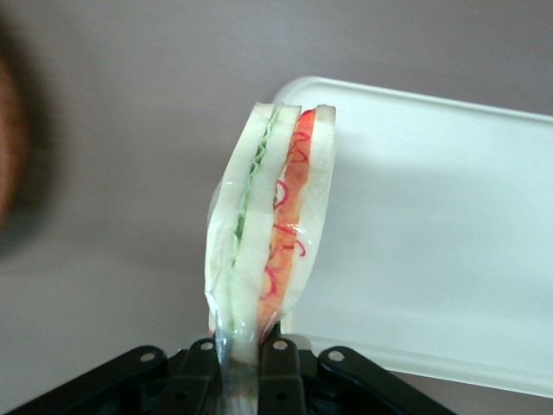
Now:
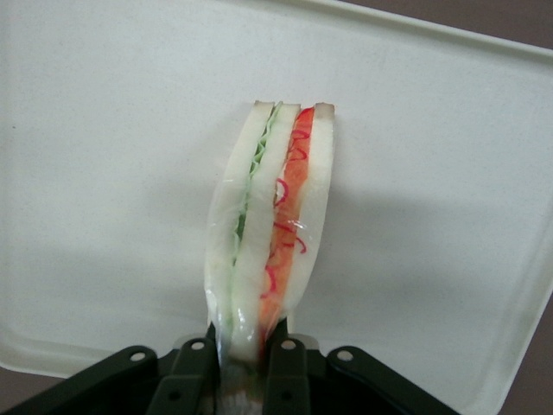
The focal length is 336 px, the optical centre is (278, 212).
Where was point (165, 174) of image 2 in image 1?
[393, 223]
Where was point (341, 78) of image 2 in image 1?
[528, 159]
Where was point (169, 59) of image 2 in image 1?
[408, 150]
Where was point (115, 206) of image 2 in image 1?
[355, 244]
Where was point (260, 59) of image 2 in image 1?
[472, 149]
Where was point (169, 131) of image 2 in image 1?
[401, 196]
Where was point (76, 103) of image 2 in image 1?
[340, 179]
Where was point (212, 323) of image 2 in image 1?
on the gripper
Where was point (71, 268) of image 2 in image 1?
[318, 284]
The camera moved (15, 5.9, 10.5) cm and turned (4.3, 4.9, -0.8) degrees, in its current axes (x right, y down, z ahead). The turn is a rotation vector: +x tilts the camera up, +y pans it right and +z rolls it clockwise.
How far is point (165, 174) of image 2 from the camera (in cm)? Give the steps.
Same point in image 1: (393, 223)
Lens distortion: small
Without the rotation = (393, 223) rotated by (-4.3, -4.9, 0.8) degrees = (362, 249)
Parallax in x = 362 − 165 = 197 px
Pixels from centre = 362 − 278 = 84 px
Depth = (focal length × move right − pixels from centre × move ahead) / parallax = (336 × 15 − 84 × 10.5) / 197 = (5040 − 882) / 197 = 4158 / 197 = 21.1 cm
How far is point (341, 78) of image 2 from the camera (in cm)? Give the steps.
Same point in image 1: (528, 159)
Lens distortion: small
Without the rotation = (528, 159) rotated by (-4.3, -4.9, 0.8) degrees = (485, 190)
Parallax in x = 485 − 341 = 144 px
Pixels from centre = 485 − 278 = 207 px
Depth = (focal length × move right − pixels from centre × move ahead) / parallax = (336 × 15 − 207 × 10.5) / 144 = (5040 − 2173.5) / 144 = 2866.5 / 144 = 19.9 cm
